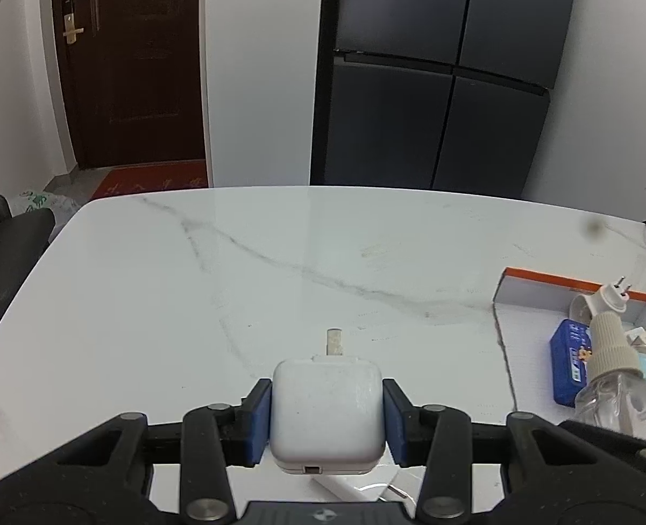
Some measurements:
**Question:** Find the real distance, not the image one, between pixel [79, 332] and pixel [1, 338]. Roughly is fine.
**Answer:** 0.11 m

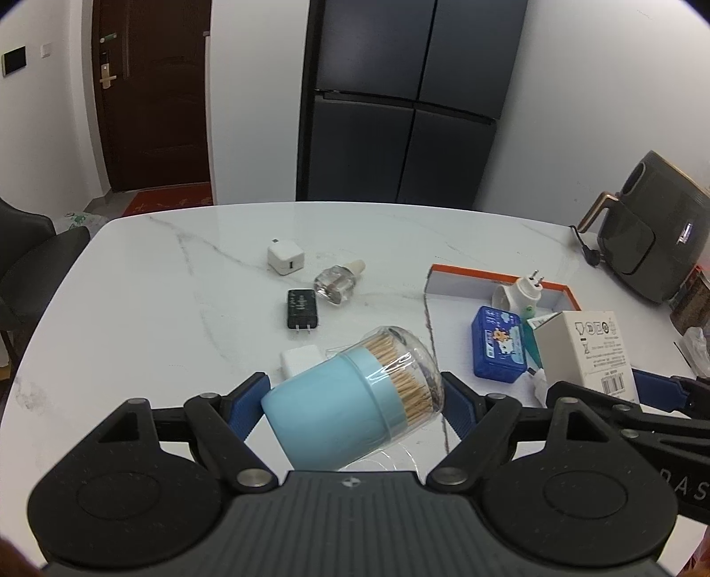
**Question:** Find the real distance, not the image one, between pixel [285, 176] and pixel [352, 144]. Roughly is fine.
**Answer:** 0.30 m

